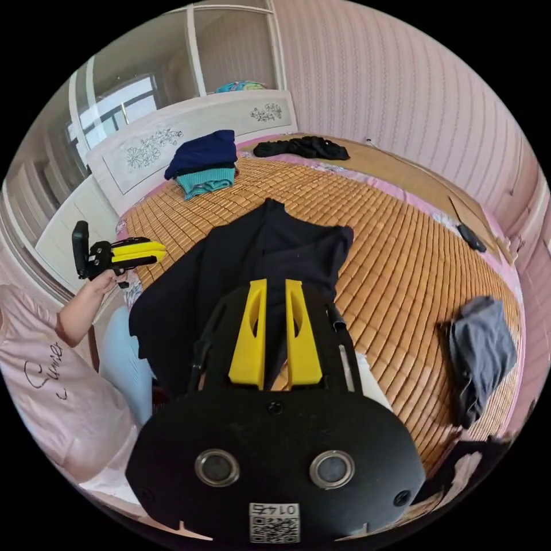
If you measured straight from the spot at column 244, row 263 to the spot at column 166, row 213 with a ruler, what would you get? [mm] Format: JSON
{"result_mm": 575}

the spot at column 185, row 294 vs the spot at column 200, row 205, which is further away
Format: JSON
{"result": "spot at column 200, row 205"}

In this image, is the spot at column 268, row 173 over 1000 millimetres away from the camera? Format: JSON
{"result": false}

Estimate the extra distance from the camera to the spot at column 166, row 213 compared with the spot at column 244, row 263. [mm] Format: JSON
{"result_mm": 248}

Estimate the real-world distance between the spot at column 299, row 348 and the spot at column 248, row 342. [mm] Format: JSON
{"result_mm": 24}

